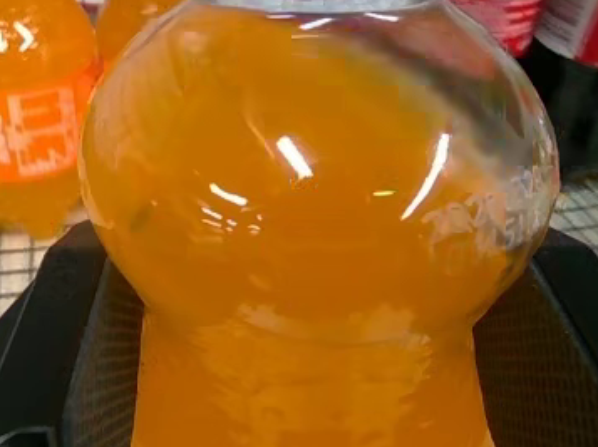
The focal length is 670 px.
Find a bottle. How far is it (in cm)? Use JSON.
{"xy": [317, 161], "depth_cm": 6.5}
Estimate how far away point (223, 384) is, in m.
0.080
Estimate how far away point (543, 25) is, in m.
0.272
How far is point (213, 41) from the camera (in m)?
0.072
